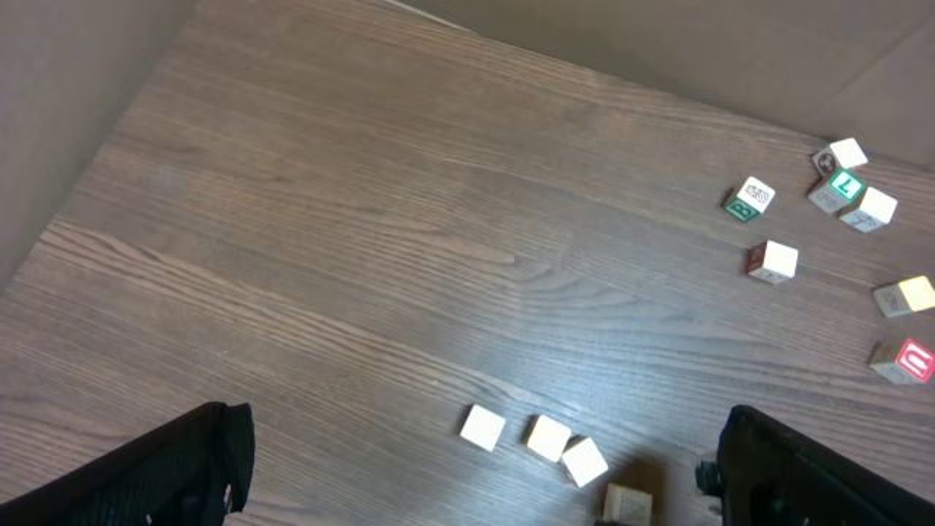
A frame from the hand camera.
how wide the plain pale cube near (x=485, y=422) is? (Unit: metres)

0.031 m

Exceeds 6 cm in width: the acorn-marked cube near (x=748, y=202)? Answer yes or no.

no

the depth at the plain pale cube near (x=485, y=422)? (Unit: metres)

Roughly 0.409 m.

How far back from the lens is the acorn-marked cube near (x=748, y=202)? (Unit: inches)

Close to 18.8 in.

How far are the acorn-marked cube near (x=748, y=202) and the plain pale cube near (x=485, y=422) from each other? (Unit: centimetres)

I get 34.1 cm.

